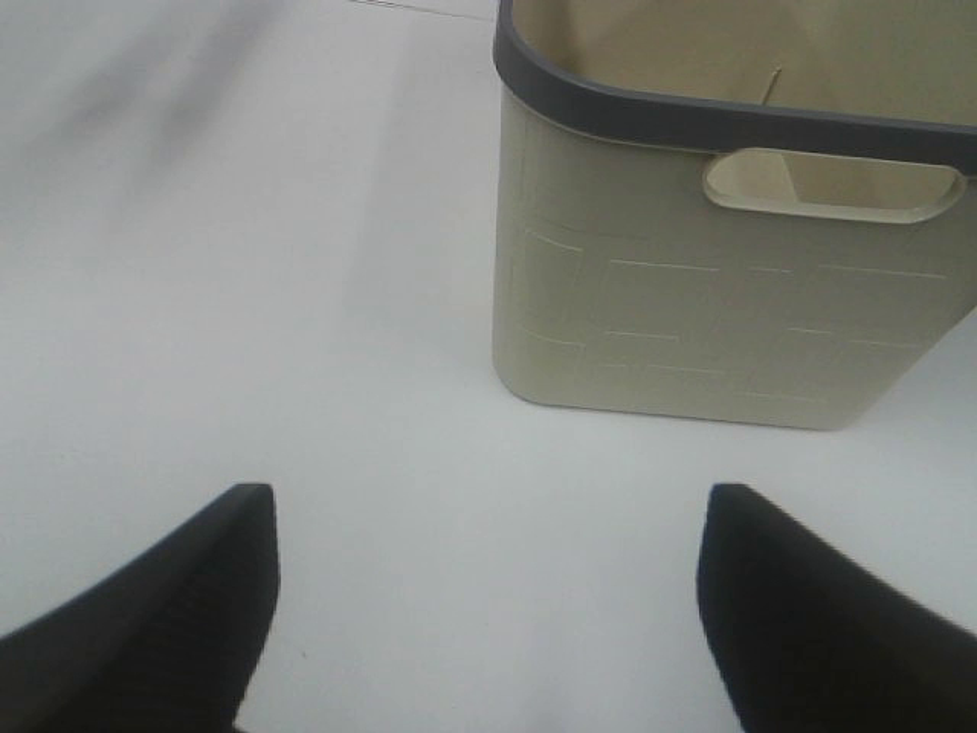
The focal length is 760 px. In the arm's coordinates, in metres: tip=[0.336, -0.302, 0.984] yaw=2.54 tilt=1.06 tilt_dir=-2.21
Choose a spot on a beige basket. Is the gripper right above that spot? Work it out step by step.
Beige basket: pixel (718, 292)
Where the gripper would land: below the picture
Offset right in the picture ≈ 0.110 m
Offset up in the picture ≈ 0.169 m
Picture right, in the arm's axes = (cos(yaw), sin(yaw)) = (cos(2.54), sin(2.54)) = (-0.824, 0.566)
Picture up, in the arm's axes = (-sin(yaw), cos(yaw)) = (-0.566, -0.824)
Move = offset right * picture right + offset up * picture up = 0.110 * (-0.824, 0.566) + 0.169 * (-0.566, -0.824) = (-0.186, -0.077) m
Goal = tip + move = (0.336, -0.302) + (-0.186, -0.077) = (0.150, -0.379) m
Distance to move = sqrt((-0.186)^2 + (-0.077)^2) = 0.201 m
Lined up (within 0.02 m)? 0.201 >= 0.02, so no
